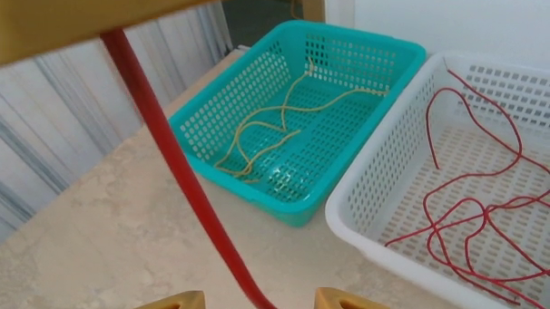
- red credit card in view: NO.
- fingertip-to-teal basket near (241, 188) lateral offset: Left: 0.9 inches.
